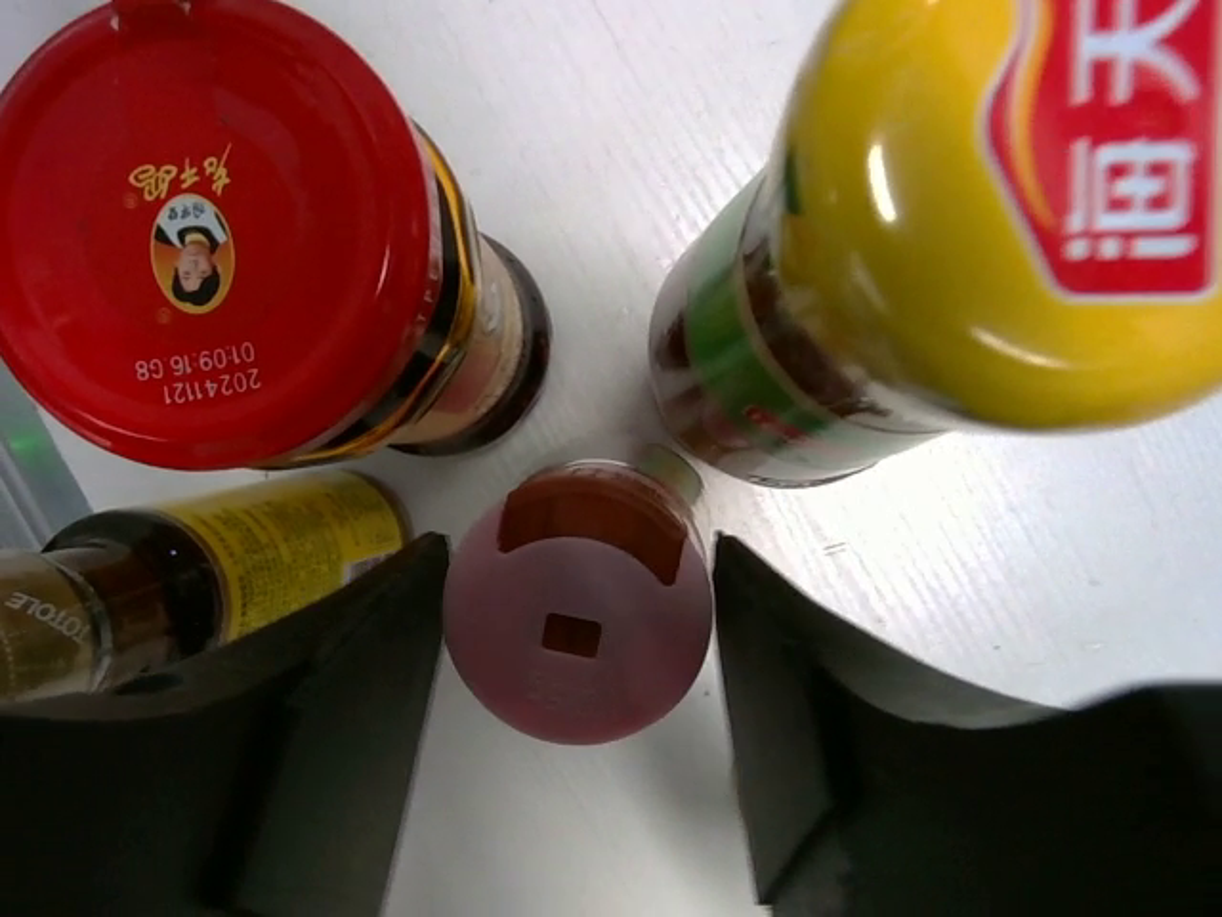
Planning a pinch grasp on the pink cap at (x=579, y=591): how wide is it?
4.5 centimetres
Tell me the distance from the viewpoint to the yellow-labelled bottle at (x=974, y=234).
4.0 centimetres
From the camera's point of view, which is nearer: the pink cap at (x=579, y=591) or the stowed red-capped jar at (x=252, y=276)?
the stowed red-capped jar
